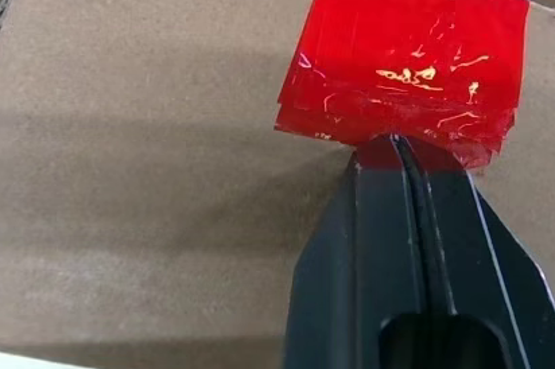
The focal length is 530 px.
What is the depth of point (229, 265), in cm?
8.8
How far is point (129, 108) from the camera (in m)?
0.09
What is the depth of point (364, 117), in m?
0.10
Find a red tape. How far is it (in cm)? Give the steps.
Pixel: (402, 54)
Endpoints: (304, 24), (520, 96)
Apparent size = √((520 - 304)² + (96 - 24)²) = 228 px
True size ≈ 4.5 cm
Depth = focal length · true size / apparent size = 530 · 4.5 / 228 = 10.5 cm
